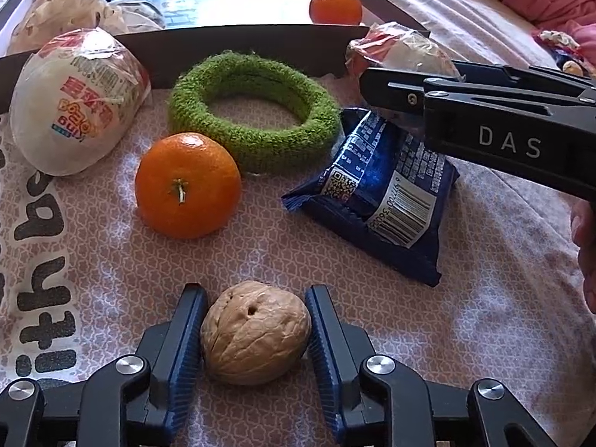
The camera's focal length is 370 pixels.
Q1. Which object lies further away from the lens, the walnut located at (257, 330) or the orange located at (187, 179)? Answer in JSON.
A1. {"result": "orange"}

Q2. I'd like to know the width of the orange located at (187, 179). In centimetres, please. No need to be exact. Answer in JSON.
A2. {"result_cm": 4}

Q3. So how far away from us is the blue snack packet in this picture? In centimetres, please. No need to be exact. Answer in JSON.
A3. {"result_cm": 13}

